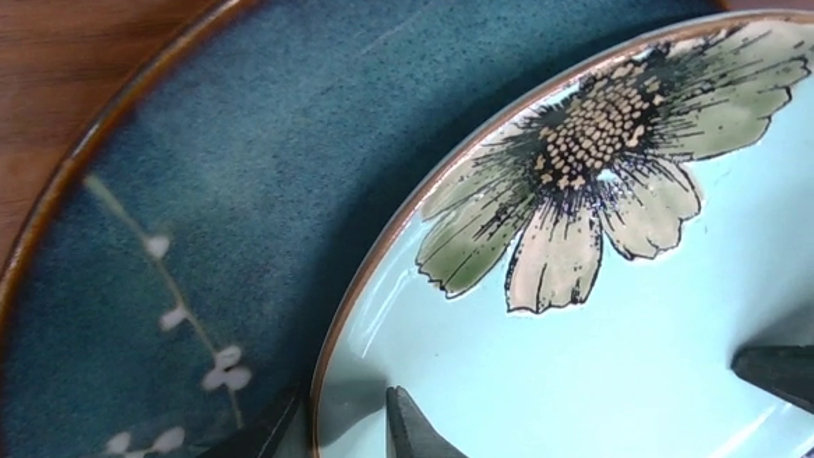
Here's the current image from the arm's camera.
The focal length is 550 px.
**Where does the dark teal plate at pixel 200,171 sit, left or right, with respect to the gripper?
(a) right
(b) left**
(b)

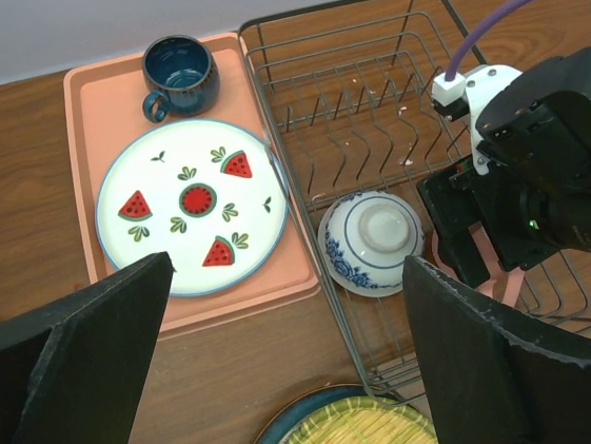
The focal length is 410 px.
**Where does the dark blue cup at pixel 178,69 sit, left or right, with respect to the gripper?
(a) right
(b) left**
(b)

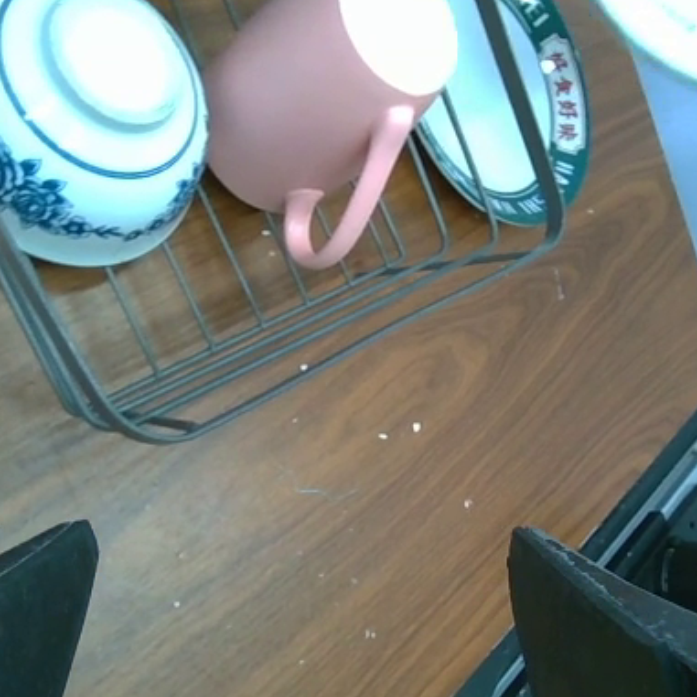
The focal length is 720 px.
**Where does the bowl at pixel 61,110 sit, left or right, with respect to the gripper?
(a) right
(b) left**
(b)

